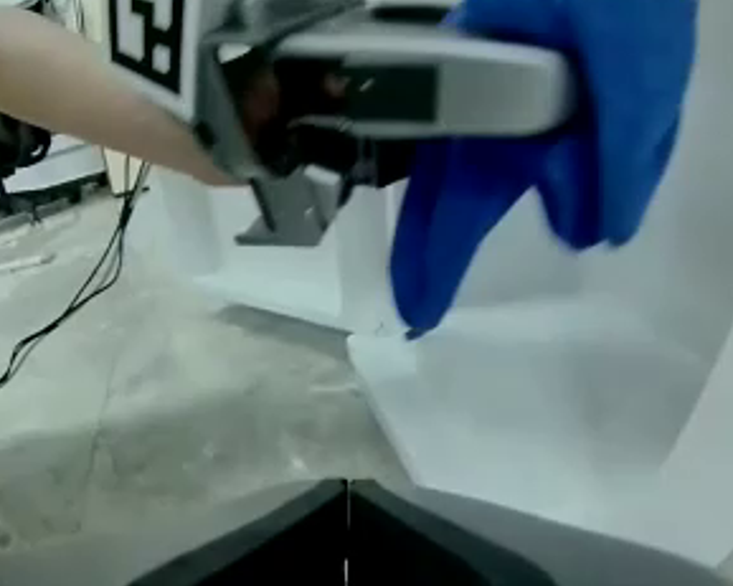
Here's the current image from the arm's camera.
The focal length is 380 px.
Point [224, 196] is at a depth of 42 cm.
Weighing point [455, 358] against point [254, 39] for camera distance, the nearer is point [254, 39].
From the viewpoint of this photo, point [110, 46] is 13 cm away.
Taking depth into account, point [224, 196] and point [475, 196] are 36 cm apart.
